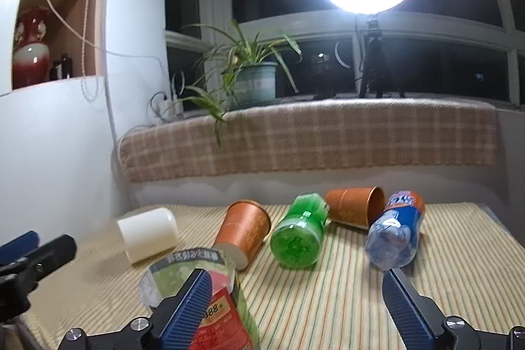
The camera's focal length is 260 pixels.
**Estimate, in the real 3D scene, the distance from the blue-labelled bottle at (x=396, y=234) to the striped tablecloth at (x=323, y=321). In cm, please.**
12.3cm

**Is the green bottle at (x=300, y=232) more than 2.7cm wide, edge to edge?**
Yep

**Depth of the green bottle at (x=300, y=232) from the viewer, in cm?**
30.2cm

